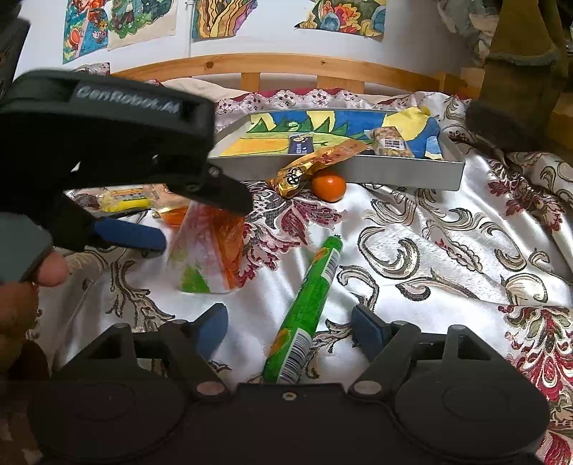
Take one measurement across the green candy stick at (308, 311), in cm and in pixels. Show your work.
Actual size ≈ 1.6 cm
Edge pixels: (292, 305), (320, 316)
Size in the image = √((320 - 292)² + (316 - 305)²) = 30 px
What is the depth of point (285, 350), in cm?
11.3
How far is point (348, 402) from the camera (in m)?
0.05
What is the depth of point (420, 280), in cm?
17.1
